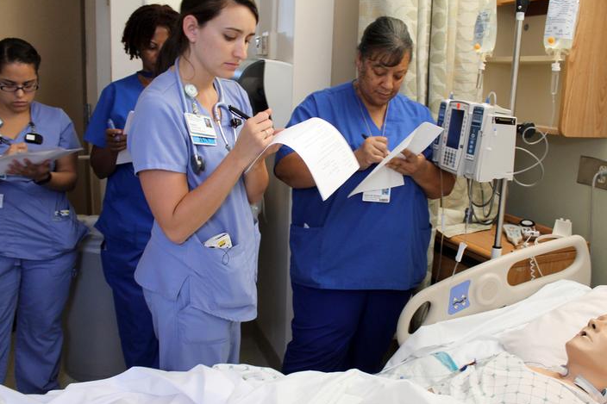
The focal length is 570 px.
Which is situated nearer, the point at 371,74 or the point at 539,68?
the point at 371,74

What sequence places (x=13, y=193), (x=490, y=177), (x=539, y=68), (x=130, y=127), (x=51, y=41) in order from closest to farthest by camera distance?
(x=130, y=127)
(x=490, y=177)
(x=13, y=193)
(x=539, y=68)
(x=51, y=41)

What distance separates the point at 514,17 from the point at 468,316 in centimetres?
148

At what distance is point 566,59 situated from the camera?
6.60ft

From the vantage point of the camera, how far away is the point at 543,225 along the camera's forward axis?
8.05 feet

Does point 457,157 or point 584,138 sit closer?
point 457,157

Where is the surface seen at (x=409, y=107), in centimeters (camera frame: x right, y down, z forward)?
(36, -33, 195)

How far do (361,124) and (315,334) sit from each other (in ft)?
2.40

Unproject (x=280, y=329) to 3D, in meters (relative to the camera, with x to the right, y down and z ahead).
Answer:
(-0.11, 0.59, 2.63)

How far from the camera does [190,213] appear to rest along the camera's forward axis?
4.34 ft

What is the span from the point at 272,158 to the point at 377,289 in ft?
3.02

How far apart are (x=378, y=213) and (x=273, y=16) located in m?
1.19

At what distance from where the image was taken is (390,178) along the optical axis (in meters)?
1.80

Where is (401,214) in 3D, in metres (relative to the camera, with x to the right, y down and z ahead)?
(0.32, 0.04, 1.87)

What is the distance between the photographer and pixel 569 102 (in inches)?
80.5

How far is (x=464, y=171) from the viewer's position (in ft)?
5.77

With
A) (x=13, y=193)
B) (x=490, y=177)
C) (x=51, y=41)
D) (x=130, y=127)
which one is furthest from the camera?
(x=51, y=41)

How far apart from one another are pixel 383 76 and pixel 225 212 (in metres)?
0.70

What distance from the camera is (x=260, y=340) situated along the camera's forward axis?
2.93m

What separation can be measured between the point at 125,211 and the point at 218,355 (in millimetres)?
785

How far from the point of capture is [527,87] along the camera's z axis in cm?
251

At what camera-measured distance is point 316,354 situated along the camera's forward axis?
1966mm

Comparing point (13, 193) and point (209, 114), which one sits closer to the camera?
point (209, 114)
